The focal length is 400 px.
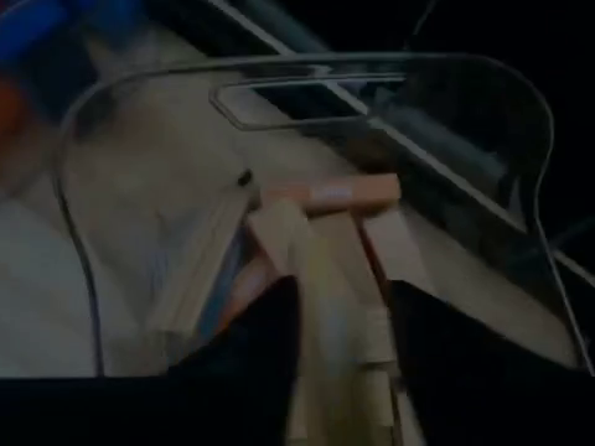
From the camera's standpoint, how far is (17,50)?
16.1 cm

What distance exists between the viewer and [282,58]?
0.755 feet

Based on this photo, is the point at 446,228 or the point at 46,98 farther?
the point at 446,228

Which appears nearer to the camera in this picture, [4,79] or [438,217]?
[4,79]

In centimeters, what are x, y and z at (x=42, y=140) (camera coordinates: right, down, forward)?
(-13.7, -4.4, 21.9)

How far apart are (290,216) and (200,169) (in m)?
0.073

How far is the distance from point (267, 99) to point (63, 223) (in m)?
0.130

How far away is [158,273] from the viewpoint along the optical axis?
8.38 inches

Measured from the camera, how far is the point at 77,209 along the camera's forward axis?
214 millimetres

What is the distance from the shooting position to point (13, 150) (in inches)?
8.41

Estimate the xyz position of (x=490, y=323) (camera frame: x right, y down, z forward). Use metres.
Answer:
(0.120, 0.063, 0.245)

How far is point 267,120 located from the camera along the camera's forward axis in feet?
0.793

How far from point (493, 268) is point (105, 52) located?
265 millimetres

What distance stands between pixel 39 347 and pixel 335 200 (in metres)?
0.162

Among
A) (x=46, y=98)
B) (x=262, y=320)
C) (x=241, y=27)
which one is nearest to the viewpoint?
(x=262, y=320)

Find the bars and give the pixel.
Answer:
(332, 249)

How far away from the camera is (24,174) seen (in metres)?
0.213

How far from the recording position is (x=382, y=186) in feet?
0.724
